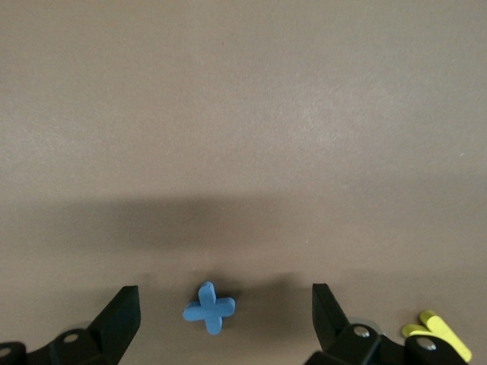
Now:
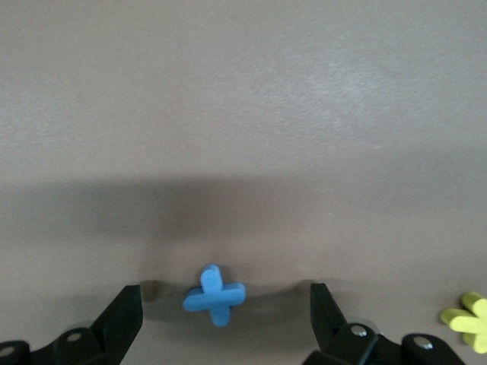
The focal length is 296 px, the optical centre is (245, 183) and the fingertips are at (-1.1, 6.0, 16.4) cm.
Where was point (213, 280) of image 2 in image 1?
[209, 295]
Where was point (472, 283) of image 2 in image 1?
[429, 302]
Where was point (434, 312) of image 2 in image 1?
[396, 327]
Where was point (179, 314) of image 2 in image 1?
[177, 315]
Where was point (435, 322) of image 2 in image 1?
[397, 335]
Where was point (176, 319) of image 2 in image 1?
[174, 318]
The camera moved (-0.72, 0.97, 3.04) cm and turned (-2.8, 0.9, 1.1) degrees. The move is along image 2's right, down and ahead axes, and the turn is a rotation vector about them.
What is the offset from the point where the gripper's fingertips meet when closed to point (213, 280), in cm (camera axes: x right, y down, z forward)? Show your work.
Same point in image 1: (209, 295)
Lens distortion: small
With the camera's turn undone = (209, 295) rotated by (2.8, -0.9, -1.1) degrees = (207, 280)
Disparity in x = 207 - 213 = -6 px, too small to triangulate
Estimated depth ≈ 14.1 cm
Right of the camera = (x - centre x) · depth / focal length = (213 - 245) · 14.1 / 296 = -1.5 cm
Down from the camera = (y - centre y) · depth / focal length = (280 - 183) · 14.1 / 296 = 4.6 cm
Offset = (right, down, depth) - fingertips = (-1.5, 4.6, 14.1) - (-1.1, 6.0, 16.4) = (-0.4, -1.4, -2.3) cm
If I closed now, would that point be between the fingertips? maybe
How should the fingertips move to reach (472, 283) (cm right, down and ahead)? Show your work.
Same point in image 1: (429, 302)
Lens distortion: small
With the camera's turn undone = (429, 302) rotated by (2.8, -0.9, -1.1) degrees = (421, 281)
Disparity in x = 421 - 472 = -51 px
Pixels from centre = 421 - 245 = 176 px
Depth = (focal length · move right - pixels from centre · move ahead) / disparity = (296 · (-0.72) - 176 · 3.04) / (-51) = (-213.12 - 535.04) / (-51) = -748.16 / (-51) = 14.7 cm
Right of the camera ≈ 11.5 cm
Down from the camera ≈ 5.0 cm
Offset = (right, down, depth) - fingertips = (11.5, 5.0, 14.7) - (-1.1, 6.0, 16.4) = (12.6, -1.0, -1.7) cm
If I closed now, would that point be between the fingertips? no
